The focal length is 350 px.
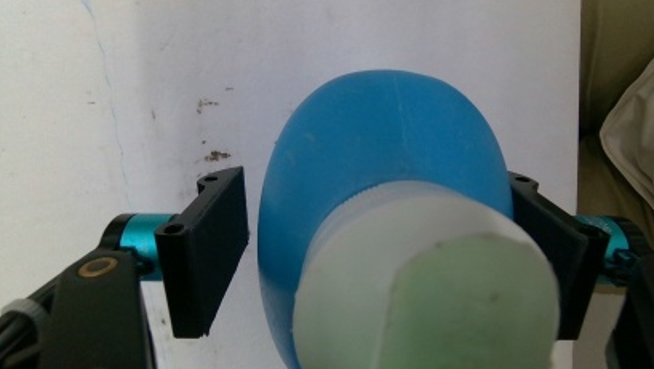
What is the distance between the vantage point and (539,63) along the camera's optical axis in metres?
0.217

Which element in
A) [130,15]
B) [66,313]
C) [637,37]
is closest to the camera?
[66,313]

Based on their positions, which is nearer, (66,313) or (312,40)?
(66,313)

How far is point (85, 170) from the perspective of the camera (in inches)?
8.84

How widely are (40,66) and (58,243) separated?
0.377 ft

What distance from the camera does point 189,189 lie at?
22.7 centimetres

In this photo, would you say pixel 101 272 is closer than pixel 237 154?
Yes

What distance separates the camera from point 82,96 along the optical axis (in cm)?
21.8

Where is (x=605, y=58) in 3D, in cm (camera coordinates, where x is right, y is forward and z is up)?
(27.3, 33.3, 12.4)

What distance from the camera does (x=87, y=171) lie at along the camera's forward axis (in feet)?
0.737

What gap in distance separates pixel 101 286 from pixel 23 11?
0.794 ft

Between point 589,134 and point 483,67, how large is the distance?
0.864ft

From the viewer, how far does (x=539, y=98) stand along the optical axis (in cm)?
22.0

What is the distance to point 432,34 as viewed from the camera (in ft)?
0.702

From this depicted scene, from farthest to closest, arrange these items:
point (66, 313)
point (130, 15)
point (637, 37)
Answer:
1. point (637, 37)
2. point (130, 15)
3. point (66, 313)

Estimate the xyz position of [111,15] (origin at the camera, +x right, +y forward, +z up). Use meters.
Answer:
(-0.133, 0.211, 0.104)

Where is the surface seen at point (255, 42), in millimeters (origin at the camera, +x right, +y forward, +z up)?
(-45, 214, 88)

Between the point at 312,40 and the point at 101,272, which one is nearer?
the point at 101,272

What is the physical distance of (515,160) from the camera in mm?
226

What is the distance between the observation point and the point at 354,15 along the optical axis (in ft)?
0.696

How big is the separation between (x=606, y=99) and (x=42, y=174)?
0.501 meters

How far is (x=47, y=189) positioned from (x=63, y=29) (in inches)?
4.02

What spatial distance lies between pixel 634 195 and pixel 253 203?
0.384 meters
